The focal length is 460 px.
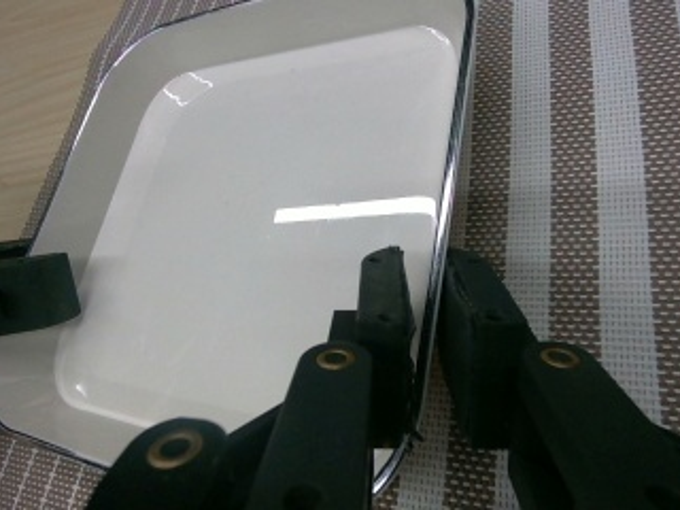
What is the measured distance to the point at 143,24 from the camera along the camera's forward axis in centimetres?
25.4

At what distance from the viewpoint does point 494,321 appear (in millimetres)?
71

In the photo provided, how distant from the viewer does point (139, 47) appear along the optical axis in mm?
191

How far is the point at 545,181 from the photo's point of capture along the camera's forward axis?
126mm

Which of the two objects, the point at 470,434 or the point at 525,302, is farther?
the point at 525,302

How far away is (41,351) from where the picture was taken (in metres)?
0.176

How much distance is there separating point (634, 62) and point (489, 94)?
0.041 meters

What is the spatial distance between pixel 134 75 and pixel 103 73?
73 millimetres

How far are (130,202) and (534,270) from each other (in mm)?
154

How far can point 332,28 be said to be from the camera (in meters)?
0.168

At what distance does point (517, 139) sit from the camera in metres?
0.134

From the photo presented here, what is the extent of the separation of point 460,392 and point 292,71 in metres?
0.141

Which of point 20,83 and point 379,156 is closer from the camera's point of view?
point 379,156

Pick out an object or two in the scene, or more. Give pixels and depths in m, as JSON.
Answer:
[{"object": "tray", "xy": [270, 192], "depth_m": 0.162}]

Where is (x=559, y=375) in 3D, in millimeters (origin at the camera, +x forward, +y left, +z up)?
(64, -32, -17)

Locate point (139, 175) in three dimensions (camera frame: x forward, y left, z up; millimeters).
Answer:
(193, 80, 32)

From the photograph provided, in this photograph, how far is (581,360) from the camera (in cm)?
6.6

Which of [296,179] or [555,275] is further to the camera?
[296,179]
